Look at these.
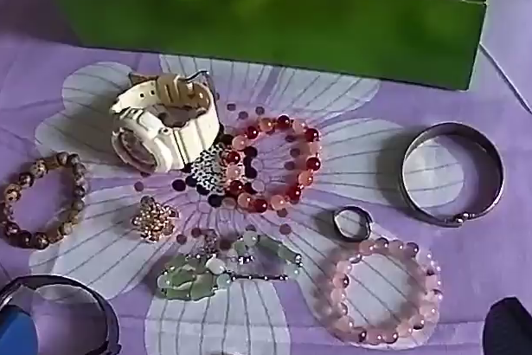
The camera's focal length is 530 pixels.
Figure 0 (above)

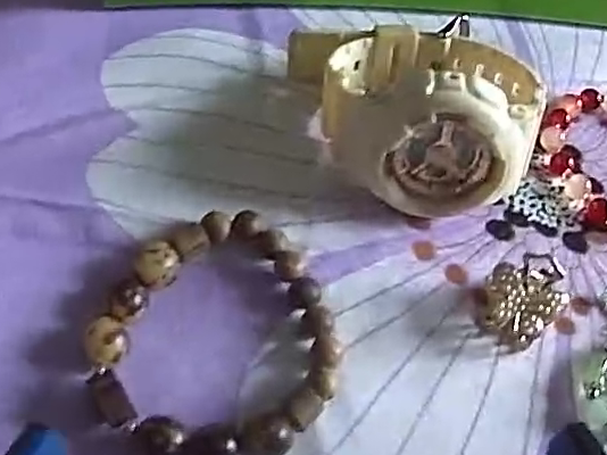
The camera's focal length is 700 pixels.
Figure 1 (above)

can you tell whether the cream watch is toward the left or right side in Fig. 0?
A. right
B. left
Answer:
B. left
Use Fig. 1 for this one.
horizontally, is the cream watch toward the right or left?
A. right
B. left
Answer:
A. right
